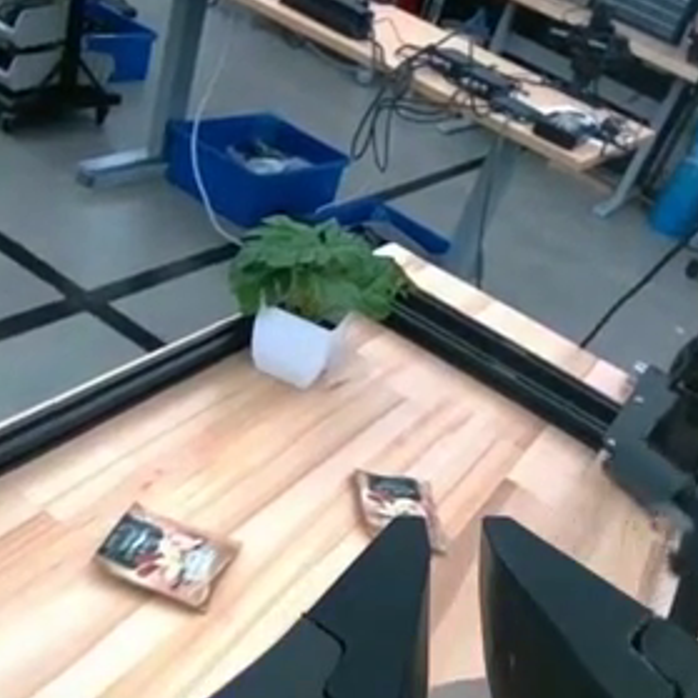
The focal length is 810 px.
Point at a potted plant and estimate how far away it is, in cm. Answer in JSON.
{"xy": [311, 276], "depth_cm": 62.5}
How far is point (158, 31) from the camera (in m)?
3.54
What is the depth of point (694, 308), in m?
3.63
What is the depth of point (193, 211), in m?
2.86
